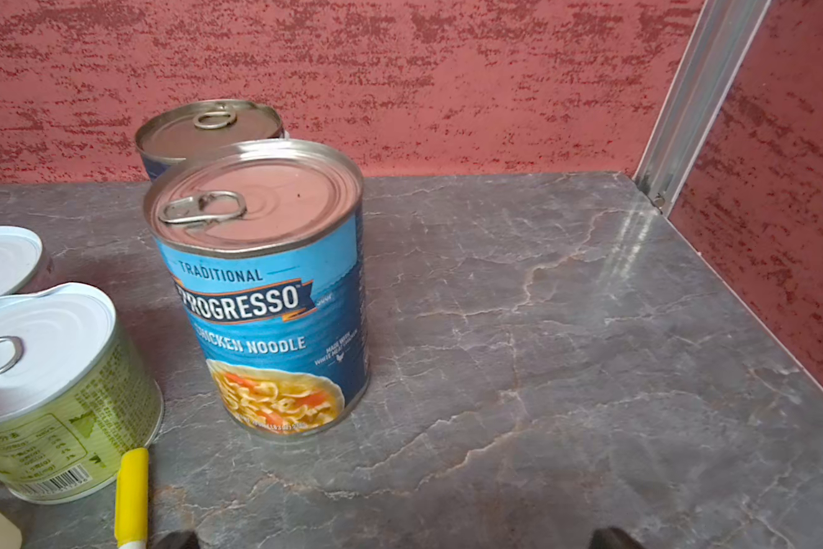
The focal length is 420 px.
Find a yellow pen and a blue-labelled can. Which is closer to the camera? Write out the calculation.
Yellow pen: pixel (135, 461), depth ~ 19.9 cm
Blue-labelled can: pixel (255, 209), depth ~ 16.3 cm
Depths: 16.3 < 19.9
Closer: blue-labelled can
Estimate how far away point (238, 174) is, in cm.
18.1
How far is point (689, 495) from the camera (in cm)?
19.7
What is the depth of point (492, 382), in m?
0.243
